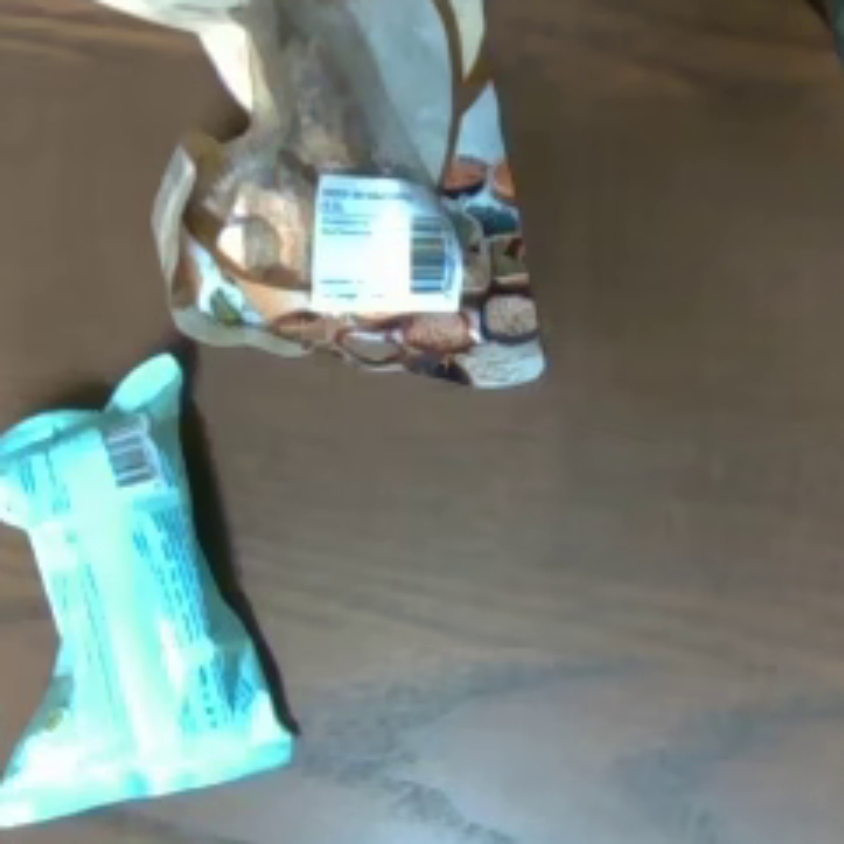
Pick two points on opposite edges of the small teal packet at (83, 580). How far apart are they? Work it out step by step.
Actual span ≈ 11.8 cm
Edge pixels: (35, 418), (148, 798)
Span in the image = √((148 − 35)² + (798 − 418)²) = 396 px
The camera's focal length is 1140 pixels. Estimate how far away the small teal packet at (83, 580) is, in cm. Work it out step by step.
Depth = focal length × actual span / span in the image = 1140 × 11.8 / 396 = 34.0 cm
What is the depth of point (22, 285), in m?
0.382
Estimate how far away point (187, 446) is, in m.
0.369
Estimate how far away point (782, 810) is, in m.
0.338
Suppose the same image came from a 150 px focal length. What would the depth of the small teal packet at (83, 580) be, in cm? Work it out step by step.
Depth = focal length × actual span / span in the image = 150 × 11.8 / 396 = 4.5 cm
